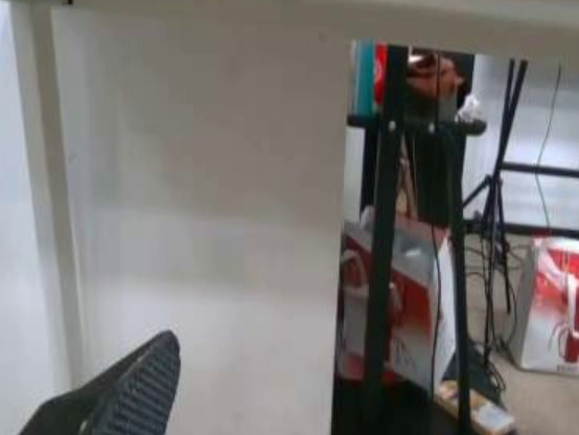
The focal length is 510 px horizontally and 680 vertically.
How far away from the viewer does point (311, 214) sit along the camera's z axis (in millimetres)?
840

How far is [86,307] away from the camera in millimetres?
898

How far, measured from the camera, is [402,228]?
1.087 m

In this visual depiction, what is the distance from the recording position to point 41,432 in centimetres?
8.5

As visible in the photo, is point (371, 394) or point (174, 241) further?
point (371, 394)

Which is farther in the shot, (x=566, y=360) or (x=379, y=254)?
(x=566, y=360)

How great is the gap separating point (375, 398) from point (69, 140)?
657 millimetres

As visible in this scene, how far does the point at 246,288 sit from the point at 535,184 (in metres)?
2.350

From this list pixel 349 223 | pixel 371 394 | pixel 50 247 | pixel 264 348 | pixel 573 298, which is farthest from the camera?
pixel 573 298

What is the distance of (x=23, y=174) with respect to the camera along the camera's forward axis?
2.852 ft

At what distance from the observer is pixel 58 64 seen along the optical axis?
0.828m

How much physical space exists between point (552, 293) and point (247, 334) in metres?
0.982

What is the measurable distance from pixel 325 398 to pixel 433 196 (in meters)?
0.404

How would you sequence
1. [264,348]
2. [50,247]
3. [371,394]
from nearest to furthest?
[50,247]
[264,348]
[371,394]

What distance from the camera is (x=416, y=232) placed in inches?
42.23

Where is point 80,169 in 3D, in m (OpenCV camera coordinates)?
(-0.328, -0.054, 0.856)

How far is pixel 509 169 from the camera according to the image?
257.3 cm

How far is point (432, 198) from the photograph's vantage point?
106.2 cm

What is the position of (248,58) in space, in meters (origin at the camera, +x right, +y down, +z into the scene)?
(-0.058, -0.179, 0.805)

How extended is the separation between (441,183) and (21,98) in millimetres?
742

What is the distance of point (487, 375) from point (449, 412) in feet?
0.712

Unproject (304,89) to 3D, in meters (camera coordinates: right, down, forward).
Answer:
(0.027, -0.146, 0.807)

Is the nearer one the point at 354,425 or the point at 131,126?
the point at 131,126
